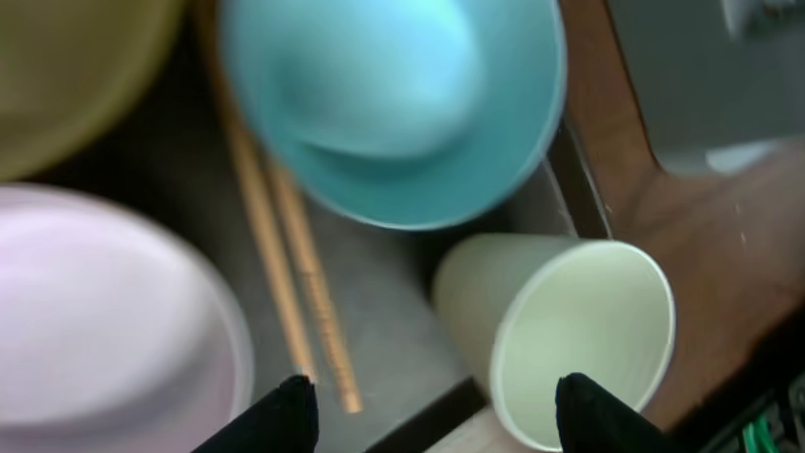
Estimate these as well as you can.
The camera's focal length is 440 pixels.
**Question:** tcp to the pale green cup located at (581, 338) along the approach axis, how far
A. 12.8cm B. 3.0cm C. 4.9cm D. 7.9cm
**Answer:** D

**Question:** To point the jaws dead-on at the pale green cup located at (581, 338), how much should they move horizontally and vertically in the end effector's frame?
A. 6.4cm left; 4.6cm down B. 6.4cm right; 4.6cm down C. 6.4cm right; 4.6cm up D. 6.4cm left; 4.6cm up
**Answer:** B

